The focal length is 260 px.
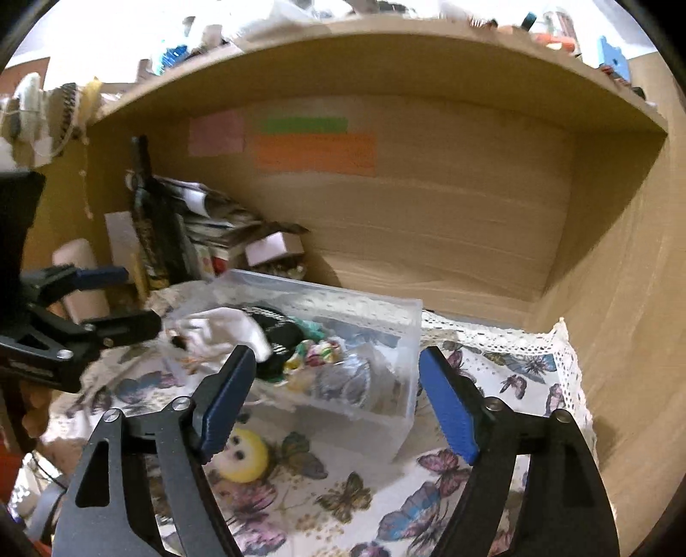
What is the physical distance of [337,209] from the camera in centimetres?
41.4

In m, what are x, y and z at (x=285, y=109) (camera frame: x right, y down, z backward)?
(-0.083, -0.282, -0.357)

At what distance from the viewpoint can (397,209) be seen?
0.384 metres

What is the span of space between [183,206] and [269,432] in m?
0.347

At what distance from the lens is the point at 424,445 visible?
0.677 feet

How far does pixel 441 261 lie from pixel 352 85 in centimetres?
29.2

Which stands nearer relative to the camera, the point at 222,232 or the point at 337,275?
the point at 222,232

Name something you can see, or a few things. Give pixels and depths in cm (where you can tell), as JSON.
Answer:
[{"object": "white cloth", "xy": [223, 325], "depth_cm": 24.3}, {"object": "silvery bag", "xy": [347, 381], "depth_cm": 19.3}, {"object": "clear plastic box", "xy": [403, 338]}, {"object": "dark bottle", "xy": [150, 231], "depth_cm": 31.1}, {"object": "butterfly cloth", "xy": [514, 377], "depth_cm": 25.2}, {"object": "yellow face toy", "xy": [246, 456], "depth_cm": 16.3}]

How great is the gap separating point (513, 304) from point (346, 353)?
1.094ft

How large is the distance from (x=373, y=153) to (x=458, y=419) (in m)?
0.369

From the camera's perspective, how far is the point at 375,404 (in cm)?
17.8

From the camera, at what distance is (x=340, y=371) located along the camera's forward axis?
0.684ft

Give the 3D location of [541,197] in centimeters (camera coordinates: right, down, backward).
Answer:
(30.7, -13.0, -29.3)

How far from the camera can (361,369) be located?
0.663 ft

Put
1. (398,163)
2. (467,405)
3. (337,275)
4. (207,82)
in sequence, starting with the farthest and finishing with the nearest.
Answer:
(337,275), (398,163), (207,82), (467,405)

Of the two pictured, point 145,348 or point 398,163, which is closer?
point 145,348

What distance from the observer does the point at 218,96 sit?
0.932 ft

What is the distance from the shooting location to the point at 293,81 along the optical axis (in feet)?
0.834
